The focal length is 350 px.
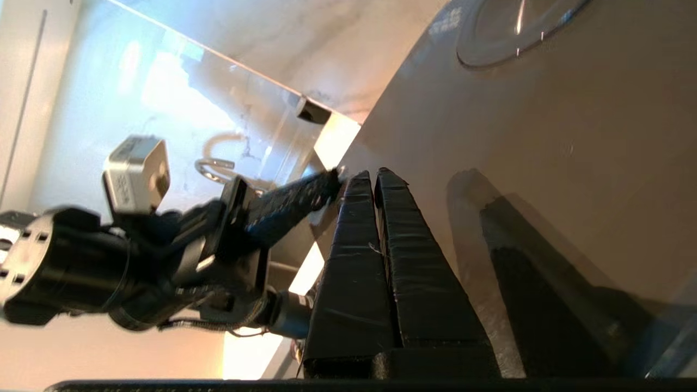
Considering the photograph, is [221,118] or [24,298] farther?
[221,118]

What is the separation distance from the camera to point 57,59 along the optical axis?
38.43 inches

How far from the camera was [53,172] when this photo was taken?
114.7cm

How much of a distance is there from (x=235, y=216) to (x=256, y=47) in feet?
1.410

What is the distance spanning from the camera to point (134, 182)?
0.251 meters

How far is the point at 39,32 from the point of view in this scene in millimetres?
866

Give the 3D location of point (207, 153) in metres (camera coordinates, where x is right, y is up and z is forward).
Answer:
(-0.507, 0.169, 1.251)

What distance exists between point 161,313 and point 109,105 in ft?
3.536

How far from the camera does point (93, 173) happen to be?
116.3 centimetres

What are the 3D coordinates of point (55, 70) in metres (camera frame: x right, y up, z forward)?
(-0.840, 0.372, 0.992)

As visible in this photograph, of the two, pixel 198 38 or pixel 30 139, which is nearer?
pixel 198 38

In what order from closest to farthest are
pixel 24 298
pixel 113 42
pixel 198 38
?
1. pixel 24 298
2. pixel 198 38
3. pixel 113 42

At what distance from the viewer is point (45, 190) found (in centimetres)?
116.4

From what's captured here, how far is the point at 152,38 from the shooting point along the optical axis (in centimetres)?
105.8

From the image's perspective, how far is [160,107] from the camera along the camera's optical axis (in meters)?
1.143

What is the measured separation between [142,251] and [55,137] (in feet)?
3.744

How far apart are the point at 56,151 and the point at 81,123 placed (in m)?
0.127

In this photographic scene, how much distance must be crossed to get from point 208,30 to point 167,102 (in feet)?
2.226

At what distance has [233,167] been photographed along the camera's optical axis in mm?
1290

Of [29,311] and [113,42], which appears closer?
[29,311]

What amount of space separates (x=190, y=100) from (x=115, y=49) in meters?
0.242

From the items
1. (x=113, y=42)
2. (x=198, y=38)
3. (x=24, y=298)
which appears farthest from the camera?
(x=113, y=42)

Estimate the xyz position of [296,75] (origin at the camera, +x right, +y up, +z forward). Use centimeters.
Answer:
(-9.7, 22.7, 63.8)
